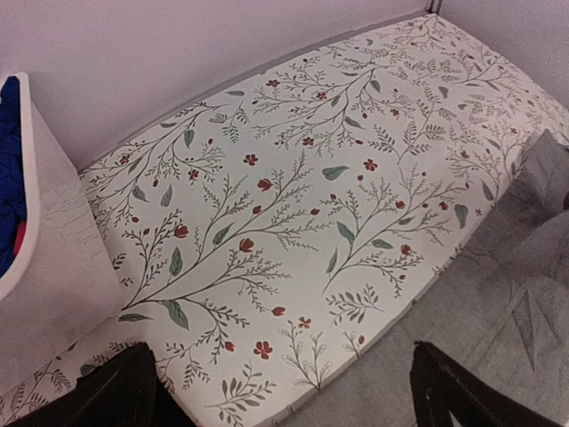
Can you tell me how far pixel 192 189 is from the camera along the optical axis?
1.110ft

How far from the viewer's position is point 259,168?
1.144ft

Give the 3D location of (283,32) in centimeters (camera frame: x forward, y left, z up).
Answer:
(43.4, -0.2, 28.6)

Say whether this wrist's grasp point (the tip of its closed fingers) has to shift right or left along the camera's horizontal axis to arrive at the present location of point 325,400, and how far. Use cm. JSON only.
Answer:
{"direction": "right", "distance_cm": 3.8}

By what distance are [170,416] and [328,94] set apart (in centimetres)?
43.0

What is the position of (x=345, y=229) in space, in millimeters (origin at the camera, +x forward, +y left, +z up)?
(309, -65, -21)

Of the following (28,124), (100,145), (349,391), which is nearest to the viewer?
(28,124)

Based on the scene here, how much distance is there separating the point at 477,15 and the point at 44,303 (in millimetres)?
893

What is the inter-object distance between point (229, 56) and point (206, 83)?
5.4 cm

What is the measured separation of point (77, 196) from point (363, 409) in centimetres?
35.1

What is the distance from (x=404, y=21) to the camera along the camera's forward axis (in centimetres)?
52.8

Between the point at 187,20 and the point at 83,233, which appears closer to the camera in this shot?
the point at 83,233

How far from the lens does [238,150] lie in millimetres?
363

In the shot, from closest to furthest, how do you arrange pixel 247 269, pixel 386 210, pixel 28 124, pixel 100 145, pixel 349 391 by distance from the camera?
pixel 28 124
pixel 349 391
pixel 247 269
pixel 386 210
pixel 100 145

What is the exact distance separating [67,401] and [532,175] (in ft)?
1.584

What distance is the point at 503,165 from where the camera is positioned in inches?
13.53

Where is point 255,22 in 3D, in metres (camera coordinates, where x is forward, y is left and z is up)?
(0.392, 0.039, 0.277)

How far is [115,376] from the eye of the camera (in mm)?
67

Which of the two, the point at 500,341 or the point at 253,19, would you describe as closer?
the point at 500,341

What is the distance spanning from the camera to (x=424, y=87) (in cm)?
41.8

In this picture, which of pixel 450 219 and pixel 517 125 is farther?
pixel 517 125

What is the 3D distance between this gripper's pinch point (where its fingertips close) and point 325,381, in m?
0.182

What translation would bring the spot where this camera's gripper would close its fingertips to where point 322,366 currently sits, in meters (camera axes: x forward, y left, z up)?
(0.153, -0.036, -0.090)

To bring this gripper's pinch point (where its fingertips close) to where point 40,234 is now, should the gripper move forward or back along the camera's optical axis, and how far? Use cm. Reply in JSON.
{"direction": "forward", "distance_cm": 4.4}

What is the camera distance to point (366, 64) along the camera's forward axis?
445mm

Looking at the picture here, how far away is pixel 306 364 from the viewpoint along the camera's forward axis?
0.813 ft

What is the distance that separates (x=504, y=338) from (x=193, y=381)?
31.3 cm
